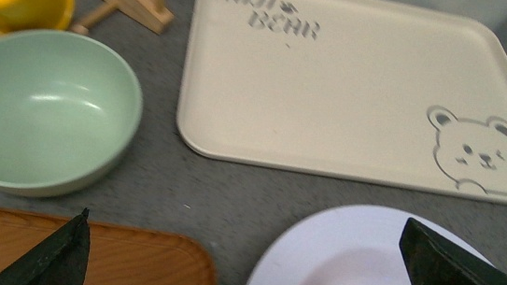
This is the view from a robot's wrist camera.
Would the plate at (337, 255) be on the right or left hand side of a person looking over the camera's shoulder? right
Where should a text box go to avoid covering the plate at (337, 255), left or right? left
